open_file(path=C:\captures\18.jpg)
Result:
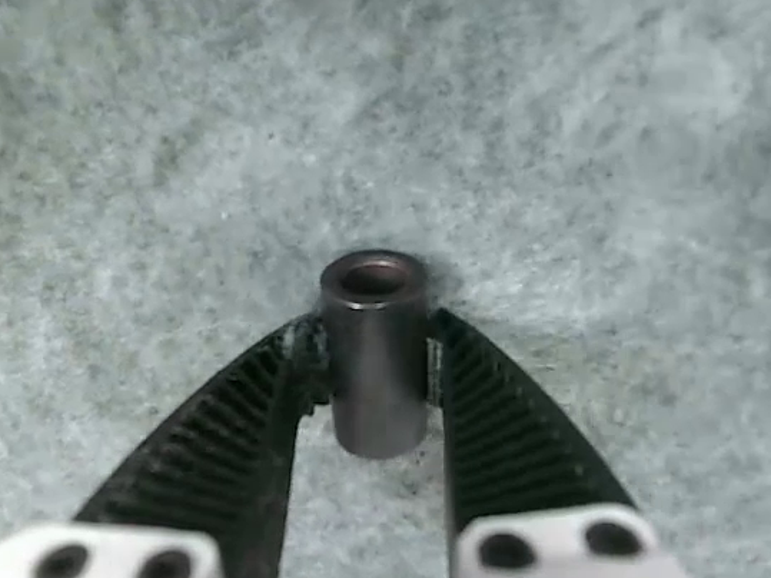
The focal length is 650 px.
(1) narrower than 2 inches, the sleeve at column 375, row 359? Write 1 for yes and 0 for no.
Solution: 1
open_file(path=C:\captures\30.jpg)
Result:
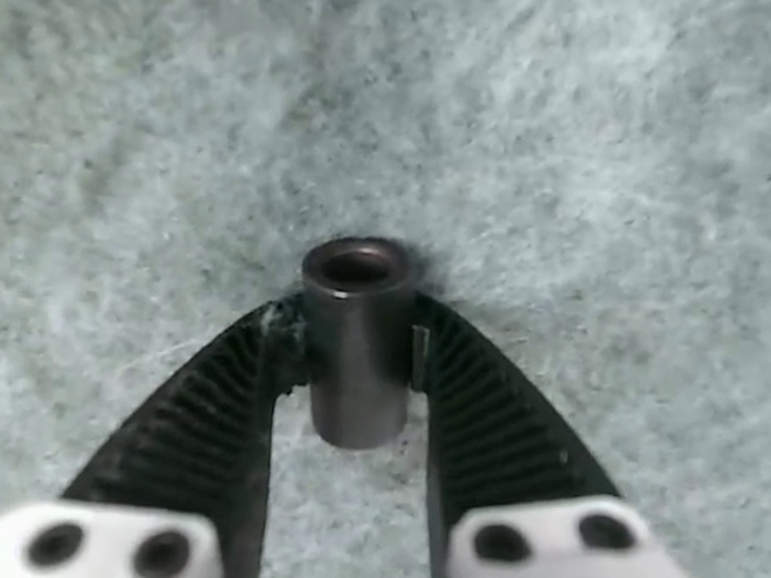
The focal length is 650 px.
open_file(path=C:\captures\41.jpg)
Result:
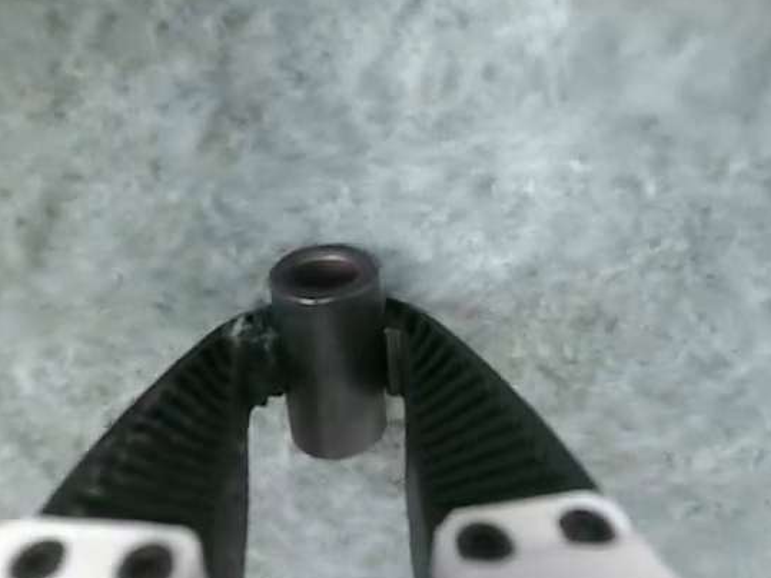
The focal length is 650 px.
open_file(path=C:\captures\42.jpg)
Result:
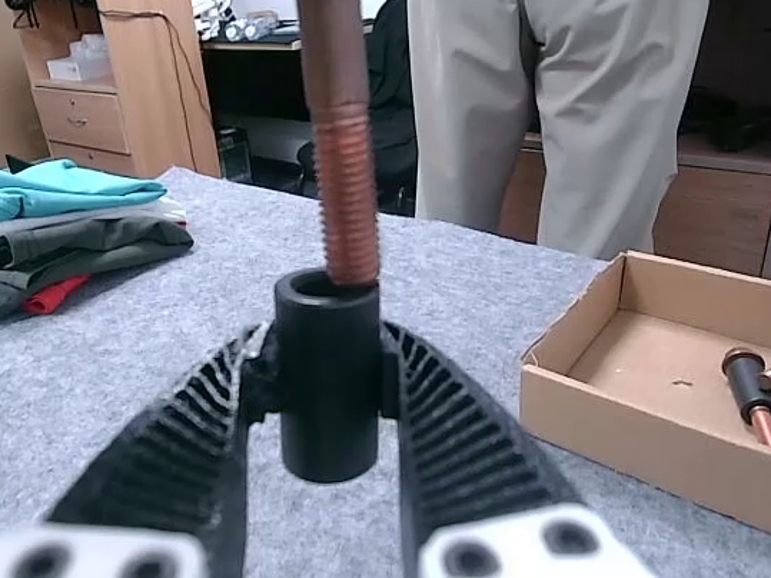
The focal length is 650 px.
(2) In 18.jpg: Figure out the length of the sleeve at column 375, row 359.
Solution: 1.5 inches
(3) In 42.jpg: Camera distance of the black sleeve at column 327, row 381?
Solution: 4.5 inches
